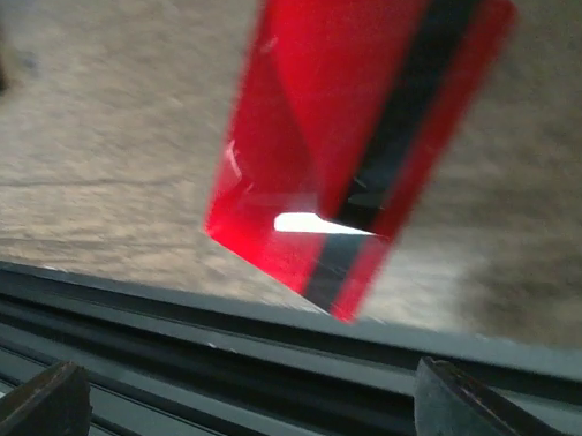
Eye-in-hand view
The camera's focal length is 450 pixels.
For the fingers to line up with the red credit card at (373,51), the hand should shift 2.7 cm to the right.
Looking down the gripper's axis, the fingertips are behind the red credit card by 3.5 cm.
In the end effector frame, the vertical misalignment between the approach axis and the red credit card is 6.5 cm up.
